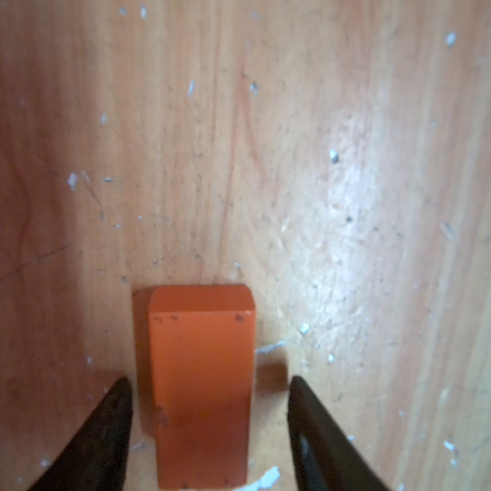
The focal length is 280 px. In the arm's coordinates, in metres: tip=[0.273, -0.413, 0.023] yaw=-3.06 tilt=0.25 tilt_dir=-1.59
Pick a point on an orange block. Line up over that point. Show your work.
Orange block: pixel (201, 337)
Where the gripper would land: (210, 391)
Offset right in the picture ~ -0.003 m
Offset up in the picture ~ 0.026 m
Picture right, in the arm's axes = (cos(yaw), sin(yaw)) = (cos(-3.06), sin(-3.06)) = (-0.997, -0.082)
Picture up, in the arm's axes = (-sin(yaw), cos(yaw)) = (0.082, -0.997)
Move = offset right * picture right + offset up * picture up = -0.003 * (-0.997, -0.082) + 0.026 * (0.082, -0.997) = (0.005, -0.026) m
Target = tip + move = (0.273, -0.413) + (0.005, -0.026) = (0.278, -0.439) m
Length of the move = sqrt(0.005**2 + (-0.026)**2) = 0.026 m
Already lined up (within 0.02 m)? 0.026 >= 0.02, so no
